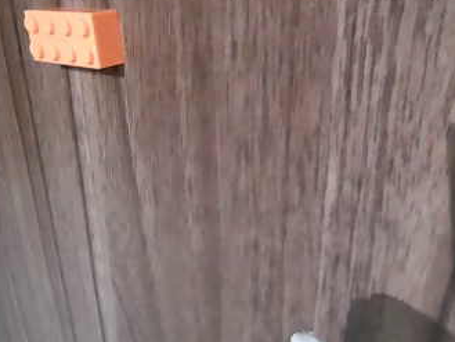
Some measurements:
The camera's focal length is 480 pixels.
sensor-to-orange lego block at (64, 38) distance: 15 cm
